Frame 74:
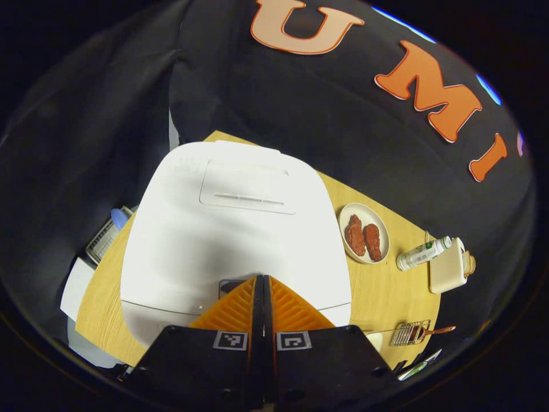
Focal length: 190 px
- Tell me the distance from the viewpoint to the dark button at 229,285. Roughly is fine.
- approximately 0.15 m
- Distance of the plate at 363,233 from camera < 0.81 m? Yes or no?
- yes
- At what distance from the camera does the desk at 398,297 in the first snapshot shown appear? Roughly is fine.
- approximately 0.40 m
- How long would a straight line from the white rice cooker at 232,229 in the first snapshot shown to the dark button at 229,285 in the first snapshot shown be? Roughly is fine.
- approximately 0.07 m
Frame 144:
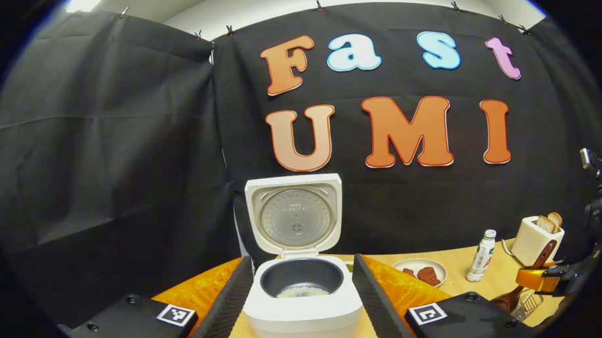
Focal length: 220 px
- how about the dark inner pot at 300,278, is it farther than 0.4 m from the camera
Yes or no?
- yes
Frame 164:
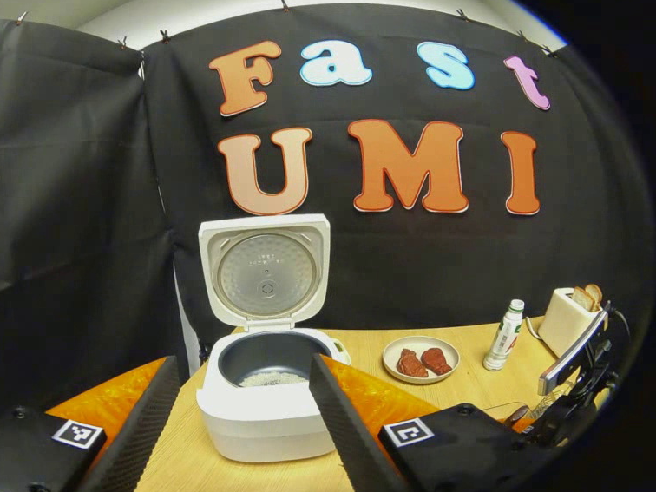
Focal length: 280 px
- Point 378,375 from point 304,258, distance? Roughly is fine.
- approximately 0.38 m
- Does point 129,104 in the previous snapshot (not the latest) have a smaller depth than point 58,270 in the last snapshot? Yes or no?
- no
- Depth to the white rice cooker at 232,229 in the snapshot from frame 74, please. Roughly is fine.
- approximately 0.18 m
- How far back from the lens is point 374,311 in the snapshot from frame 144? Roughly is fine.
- approximately 0.09 m
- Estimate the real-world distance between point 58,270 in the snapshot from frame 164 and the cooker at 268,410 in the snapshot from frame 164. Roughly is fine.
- approximately 0.67 m
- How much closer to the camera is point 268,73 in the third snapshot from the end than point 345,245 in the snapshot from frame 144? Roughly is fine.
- 0.44 m
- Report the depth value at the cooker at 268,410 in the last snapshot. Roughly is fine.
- approximately 0.27 m
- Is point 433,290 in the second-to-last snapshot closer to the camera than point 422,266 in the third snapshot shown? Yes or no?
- yes
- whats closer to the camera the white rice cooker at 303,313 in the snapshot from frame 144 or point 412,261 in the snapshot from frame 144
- the white rice cooker at 303,313 in the snapshot from frame 144
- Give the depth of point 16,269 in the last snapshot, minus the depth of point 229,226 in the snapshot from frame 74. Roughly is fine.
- 0.15 m
